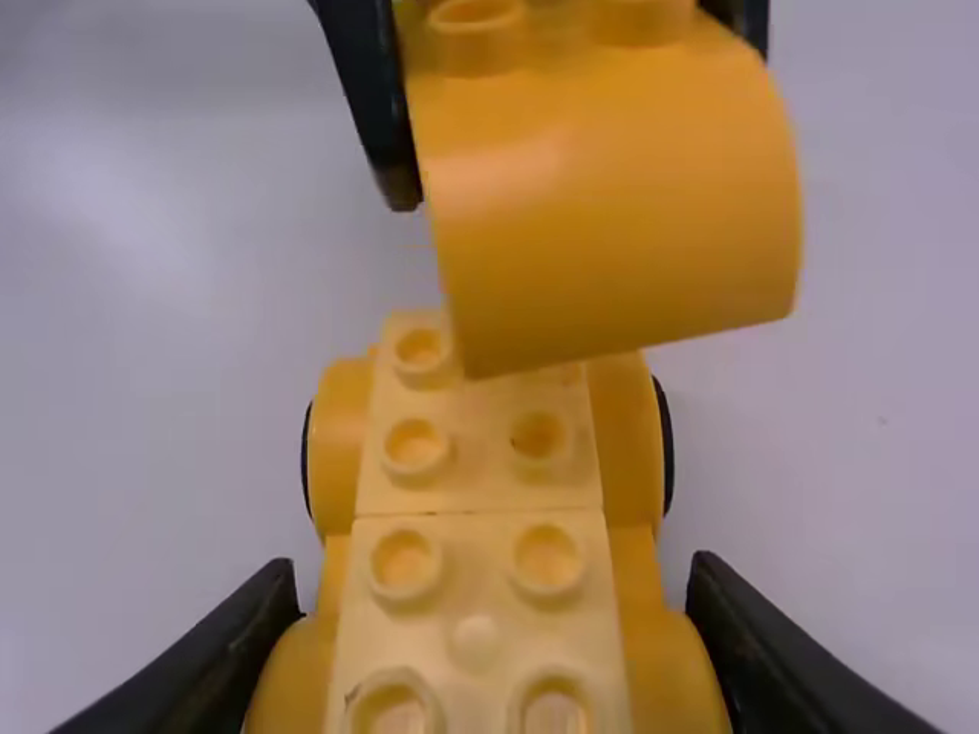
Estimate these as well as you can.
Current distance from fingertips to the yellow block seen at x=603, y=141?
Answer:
Approximately 2.8 inches.
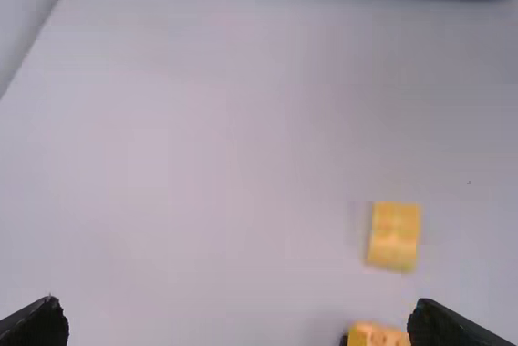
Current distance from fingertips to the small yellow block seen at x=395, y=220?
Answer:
Approximately 8.0 inches.
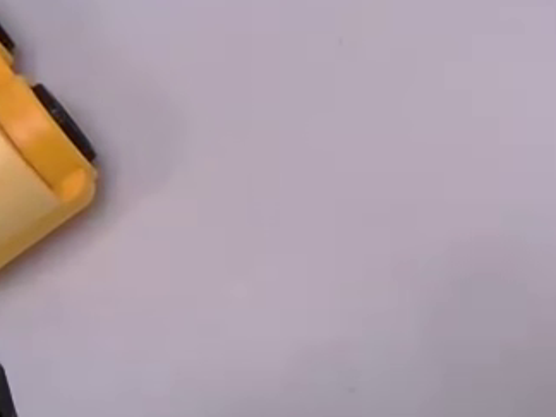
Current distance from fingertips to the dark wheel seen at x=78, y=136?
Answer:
Approximately 4.8 inches.
